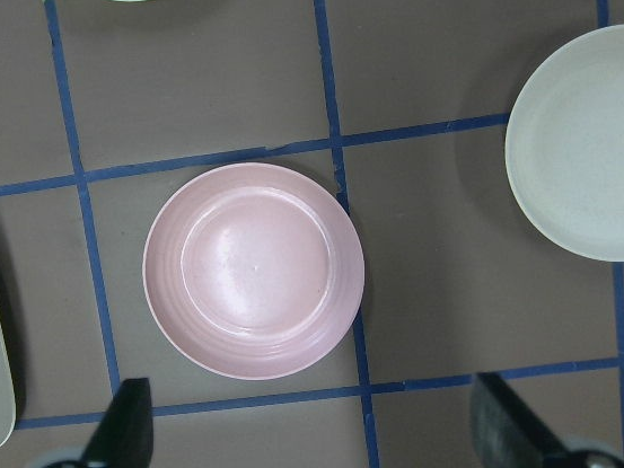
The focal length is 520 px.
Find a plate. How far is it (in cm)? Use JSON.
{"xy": [255, 262], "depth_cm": 49.8}
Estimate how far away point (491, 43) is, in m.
0.46
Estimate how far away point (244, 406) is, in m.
0.52
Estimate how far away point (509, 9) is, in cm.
45.9
